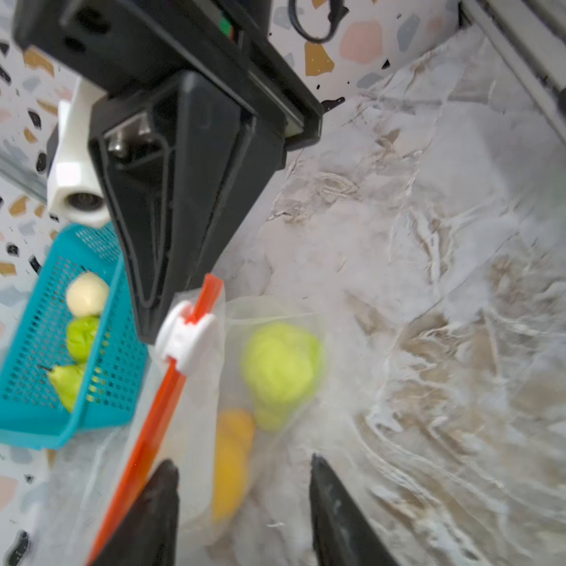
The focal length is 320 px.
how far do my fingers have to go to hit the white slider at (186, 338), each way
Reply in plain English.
That's 1.9 cm to the left, 3.0 cm up and 2.3 cm forward.
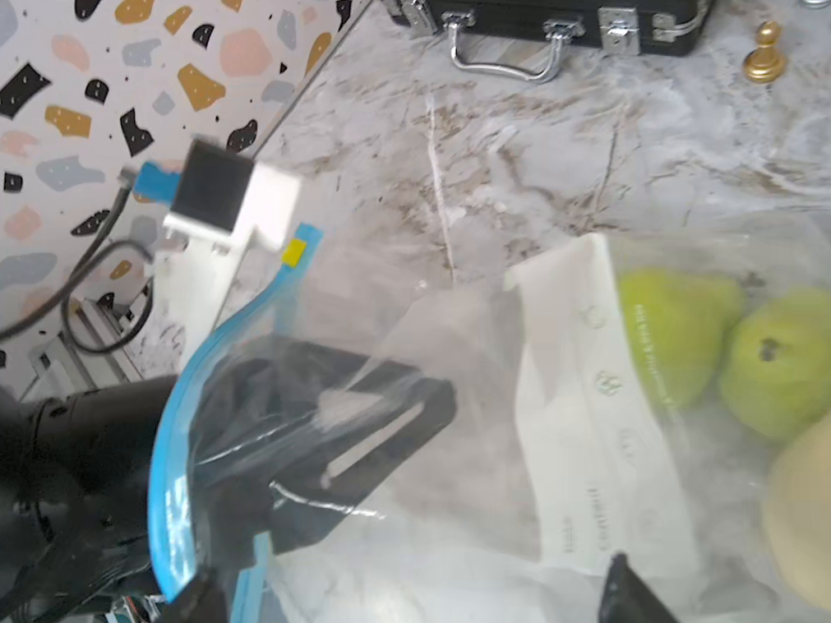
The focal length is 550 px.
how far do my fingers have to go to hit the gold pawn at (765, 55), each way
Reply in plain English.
That's 23.5 cm to the right, 4.8 cm up and 33.8 cm forward.
